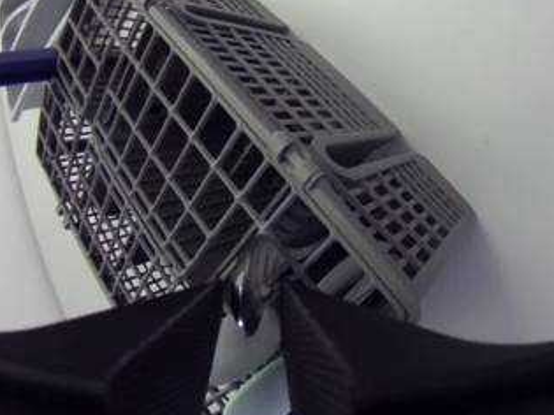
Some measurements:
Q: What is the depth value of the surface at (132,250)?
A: 0.178 meters.
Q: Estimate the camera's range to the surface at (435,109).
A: 0.197 meters.
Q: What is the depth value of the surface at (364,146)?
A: 0.169 meters.
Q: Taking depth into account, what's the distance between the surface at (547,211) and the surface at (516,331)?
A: 0.070 meters.
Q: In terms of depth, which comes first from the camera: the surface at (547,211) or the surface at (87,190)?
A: The surface at (547,211).
